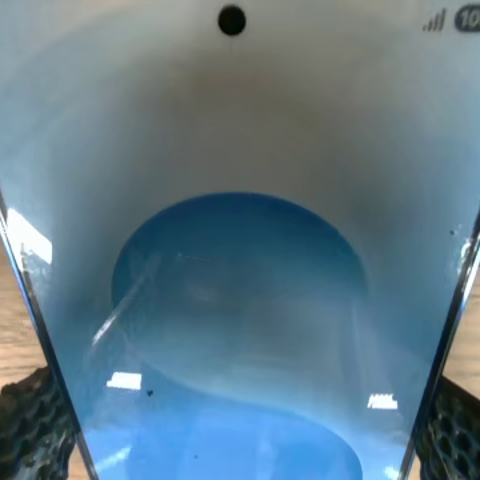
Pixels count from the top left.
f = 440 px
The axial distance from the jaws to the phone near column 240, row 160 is 94 millimetres.
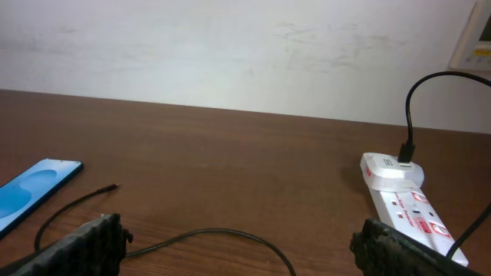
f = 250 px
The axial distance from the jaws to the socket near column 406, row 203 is 184 millimetres.
